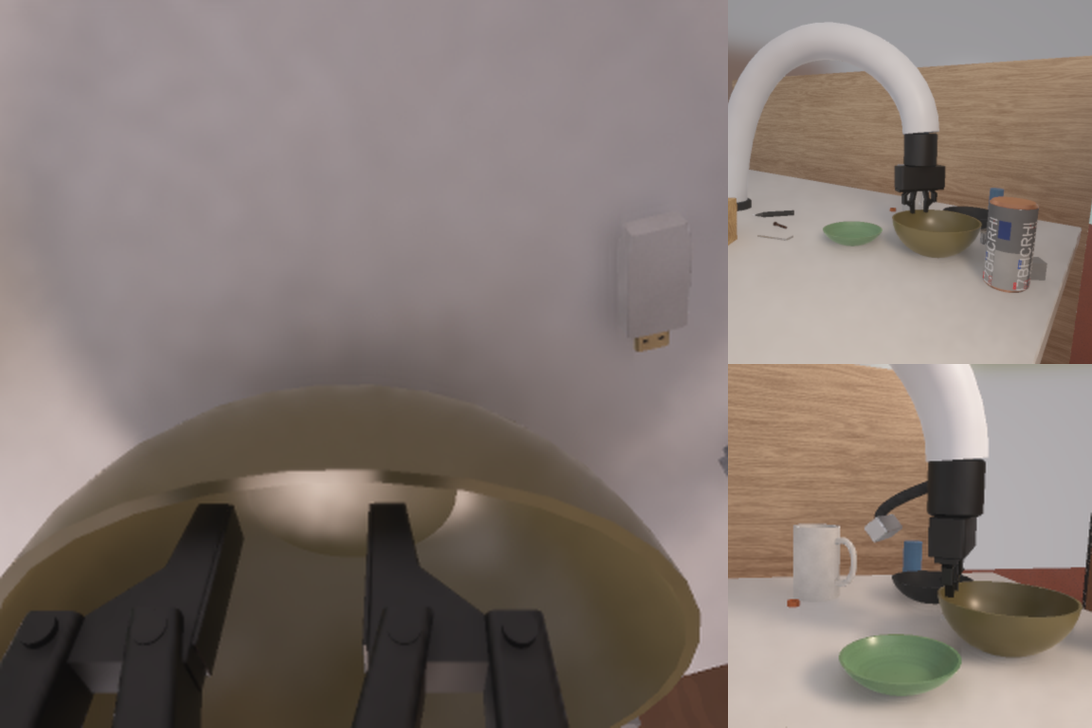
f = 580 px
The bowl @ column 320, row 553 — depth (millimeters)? 198
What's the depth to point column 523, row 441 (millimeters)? 106
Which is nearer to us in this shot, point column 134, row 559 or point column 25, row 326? point column 25, row 326
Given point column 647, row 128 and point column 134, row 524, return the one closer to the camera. point column 647, row 128
